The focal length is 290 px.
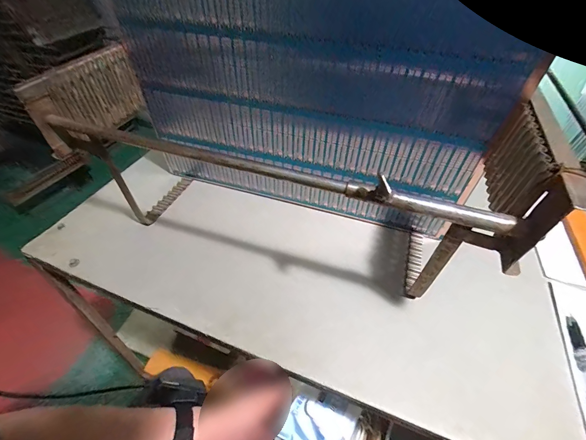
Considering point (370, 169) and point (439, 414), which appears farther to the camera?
point (370, 169)

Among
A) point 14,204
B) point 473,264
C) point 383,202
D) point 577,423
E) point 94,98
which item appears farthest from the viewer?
point 14,204

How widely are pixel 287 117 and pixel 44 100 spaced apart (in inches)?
11.31

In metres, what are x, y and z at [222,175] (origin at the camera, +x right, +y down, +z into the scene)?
(-0.122, -0.078, 0.512)

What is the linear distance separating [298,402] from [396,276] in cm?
23.9

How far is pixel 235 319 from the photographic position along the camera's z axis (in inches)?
14.55

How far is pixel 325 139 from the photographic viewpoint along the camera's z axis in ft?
1.29

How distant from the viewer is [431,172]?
14.85 inches

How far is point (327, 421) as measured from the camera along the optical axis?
428 mm

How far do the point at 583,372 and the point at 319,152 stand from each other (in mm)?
392

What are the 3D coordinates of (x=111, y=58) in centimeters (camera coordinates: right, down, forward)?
(-23.9, -21.4, 38.2)

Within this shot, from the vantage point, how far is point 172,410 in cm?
36.5

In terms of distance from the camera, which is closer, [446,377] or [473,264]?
[446,377]

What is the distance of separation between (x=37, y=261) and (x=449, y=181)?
59.1 centimetres

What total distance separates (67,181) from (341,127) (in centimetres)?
185.7

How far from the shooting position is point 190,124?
0.46 meters

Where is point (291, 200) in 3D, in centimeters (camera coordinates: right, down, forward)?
(-0.2, -3.5, 49.9)

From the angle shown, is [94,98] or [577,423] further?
[94,98]

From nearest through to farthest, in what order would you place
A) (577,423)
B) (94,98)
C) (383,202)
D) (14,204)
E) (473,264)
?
1. (383,202)
2. (577,423)
3. (94,98)
4. (473,264)
5. (14,204)

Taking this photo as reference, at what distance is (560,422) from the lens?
0.29 m

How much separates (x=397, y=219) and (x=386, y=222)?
18 millimetres

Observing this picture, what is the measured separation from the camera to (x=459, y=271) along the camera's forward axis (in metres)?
0.44

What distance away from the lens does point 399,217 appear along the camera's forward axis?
450 millimetres
